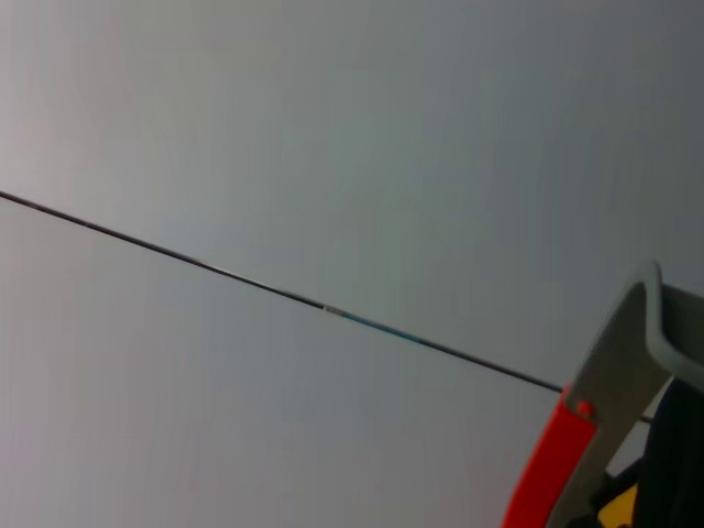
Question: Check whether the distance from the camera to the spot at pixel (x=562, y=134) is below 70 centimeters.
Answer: yep

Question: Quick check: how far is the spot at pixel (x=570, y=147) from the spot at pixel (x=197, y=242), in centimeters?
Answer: 27.6 centimeters

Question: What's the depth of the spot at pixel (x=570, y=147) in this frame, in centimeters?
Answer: 46.6 centimeters

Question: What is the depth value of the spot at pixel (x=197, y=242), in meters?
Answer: 0.502 meters

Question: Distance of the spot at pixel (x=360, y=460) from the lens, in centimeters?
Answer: 45.1 centimeters

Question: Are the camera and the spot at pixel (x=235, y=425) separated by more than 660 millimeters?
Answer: nope

